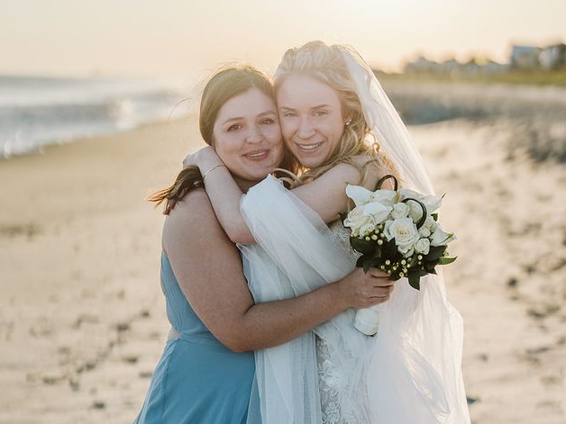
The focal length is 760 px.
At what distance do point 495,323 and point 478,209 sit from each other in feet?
18.5

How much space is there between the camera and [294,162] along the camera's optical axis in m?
4.01

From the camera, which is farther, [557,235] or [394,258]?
[557,235]

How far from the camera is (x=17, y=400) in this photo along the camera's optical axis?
606 centimetres

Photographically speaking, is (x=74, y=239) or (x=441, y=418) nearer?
(x=441, y=418)

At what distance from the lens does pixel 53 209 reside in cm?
1325

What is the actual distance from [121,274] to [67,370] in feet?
9.39

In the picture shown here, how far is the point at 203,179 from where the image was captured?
357 centimetres

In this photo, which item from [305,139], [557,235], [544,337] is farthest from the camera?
[557,235]

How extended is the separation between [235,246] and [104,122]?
103ft

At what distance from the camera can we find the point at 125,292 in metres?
8.62

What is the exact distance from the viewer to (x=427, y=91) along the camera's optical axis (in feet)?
189

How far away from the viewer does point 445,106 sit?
39977 mm

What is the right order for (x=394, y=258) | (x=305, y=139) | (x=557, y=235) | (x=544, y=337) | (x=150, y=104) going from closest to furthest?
(x=394, y=258) → (x=305, y=139) → (x=544, y=337) → (x=557, y=235) → (x=150, y=104)

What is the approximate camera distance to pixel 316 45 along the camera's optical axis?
3.77 meters

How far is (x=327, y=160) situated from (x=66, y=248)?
7596 mm

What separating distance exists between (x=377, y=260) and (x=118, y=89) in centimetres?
7264

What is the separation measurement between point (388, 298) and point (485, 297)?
16.5 feet

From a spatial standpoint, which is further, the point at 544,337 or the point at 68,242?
the point at 68,242

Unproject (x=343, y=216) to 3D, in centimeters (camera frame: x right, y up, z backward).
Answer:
(26, -2, -325)

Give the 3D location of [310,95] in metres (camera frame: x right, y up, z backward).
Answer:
(0.13, 0.56, -3.70)

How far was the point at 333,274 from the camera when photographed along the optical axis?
334cm

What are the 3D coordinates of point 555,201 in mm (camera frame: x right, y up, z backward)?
(4564, 181, -12786)
